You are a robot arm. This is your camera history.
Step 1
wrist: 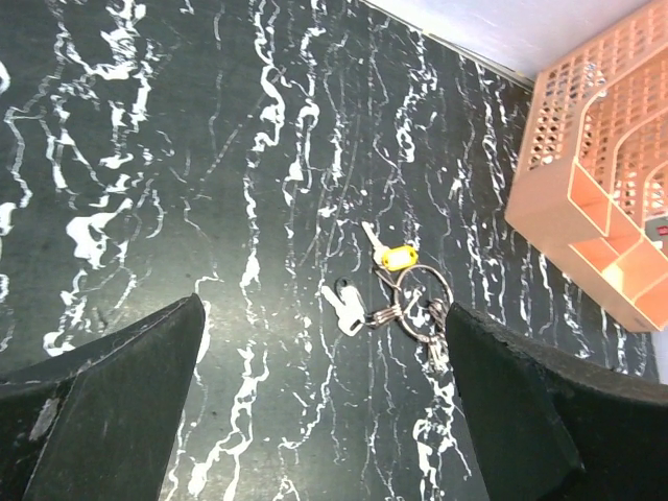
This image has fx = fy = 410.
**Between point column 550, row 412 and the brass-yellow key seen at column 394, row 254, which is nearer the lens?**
point column 550, row 412

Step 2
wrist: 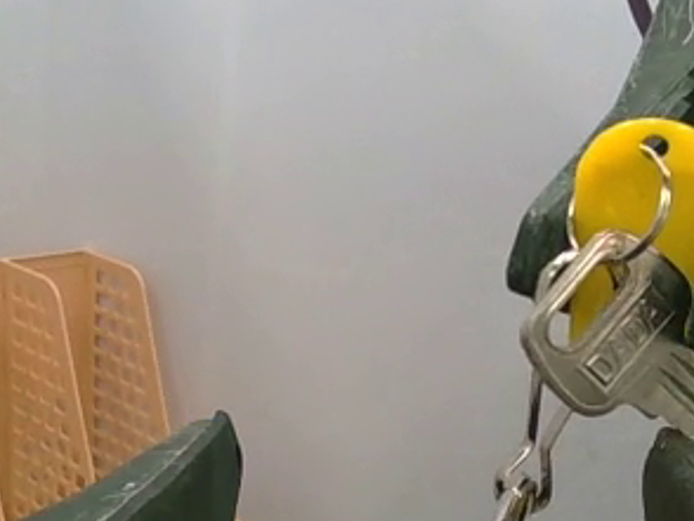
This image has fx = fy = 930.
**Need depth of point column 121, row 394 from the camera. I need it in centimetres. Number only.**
86.5

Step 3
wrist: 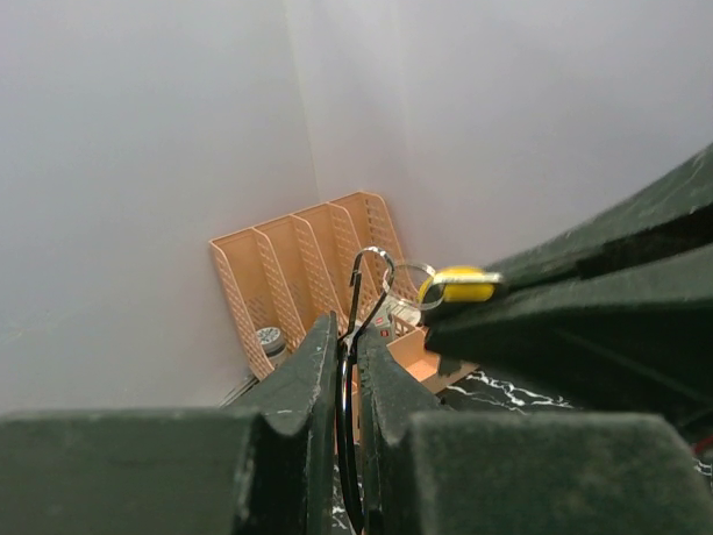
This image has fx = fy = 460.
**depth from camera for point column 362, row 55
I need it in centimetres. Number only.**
80.8

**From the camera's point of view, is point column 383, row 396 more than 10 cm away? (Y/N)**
N

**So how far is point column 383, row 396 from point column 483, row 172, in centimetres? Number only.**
74.3

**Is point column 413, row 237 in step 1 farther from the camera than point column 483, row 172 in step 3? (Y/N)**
N

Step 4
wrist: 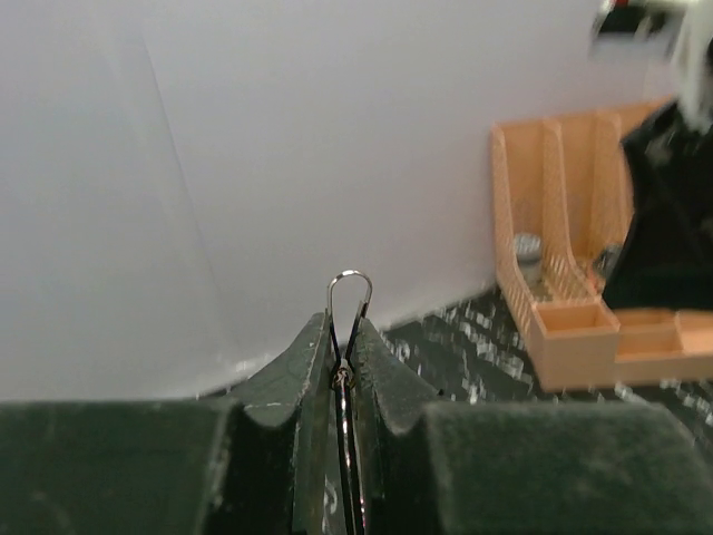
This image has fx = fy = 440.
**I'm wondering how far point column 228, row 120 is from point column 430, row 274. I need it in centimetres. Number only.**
41.8

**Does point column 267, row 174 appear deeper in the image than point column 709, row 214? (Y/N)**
Y

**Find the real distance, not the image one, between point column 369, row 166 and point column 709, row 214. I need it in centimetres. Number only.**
51.5

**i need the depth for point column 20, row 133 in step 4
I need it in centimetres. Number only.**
51.2

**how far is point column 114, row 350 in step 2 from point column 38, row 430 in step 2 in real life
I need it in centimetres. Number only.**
9.5

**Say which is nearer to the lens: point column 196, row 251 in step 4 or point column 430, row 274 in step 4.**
point column 196, row 251 in step 4

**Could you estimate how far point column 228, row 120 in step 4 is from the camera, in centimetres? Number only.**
58.8

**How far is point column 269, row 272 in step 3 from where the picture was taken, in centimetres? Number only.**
84.3

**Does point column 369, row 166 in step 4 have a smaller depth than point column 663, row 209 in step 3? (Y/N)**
N

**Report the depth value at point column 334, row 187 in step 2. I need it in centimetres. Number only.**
77.9

